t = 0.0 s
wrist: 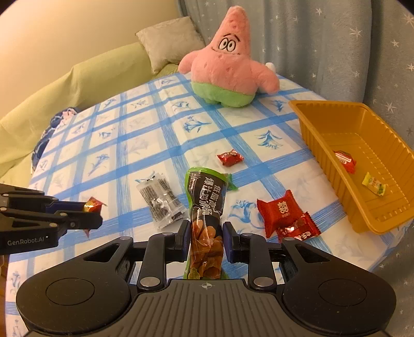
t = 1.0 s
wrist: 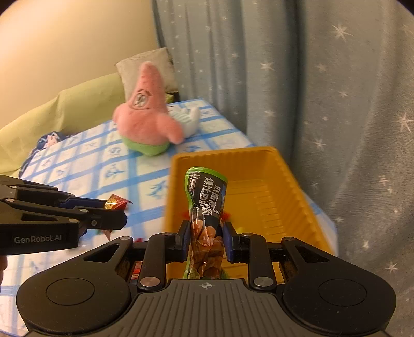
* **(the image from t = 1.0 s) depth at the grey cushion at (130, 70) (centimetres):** 121.4
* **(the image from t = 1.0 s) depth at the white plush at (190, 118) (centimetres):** 55.1
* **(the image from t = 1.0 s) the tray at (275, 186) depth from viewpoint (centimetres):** 34.8
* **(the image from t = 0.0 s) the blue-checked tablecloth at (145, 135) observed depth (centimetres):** 41.5
